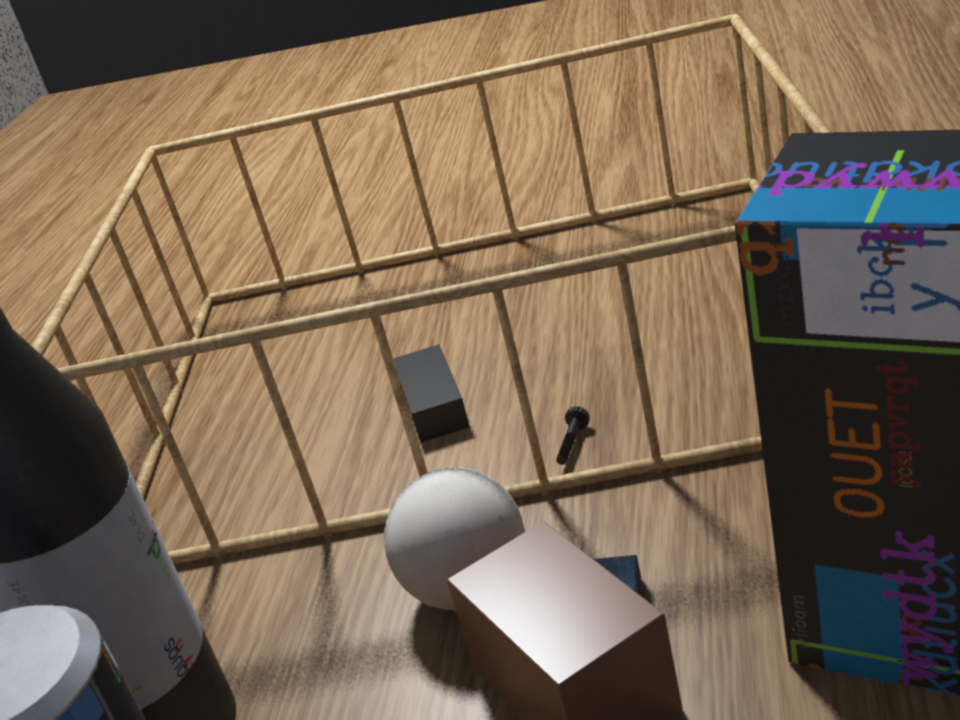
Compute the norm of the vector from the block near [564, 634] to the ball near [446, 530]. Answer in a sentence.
I'd say 7.5 cm.
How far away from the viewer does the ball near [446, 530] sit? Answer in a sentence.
It's 45.5 cm away.
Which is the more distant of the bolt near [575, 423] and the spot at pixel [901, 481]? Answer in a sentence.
That would be the bolt near [575, 423].
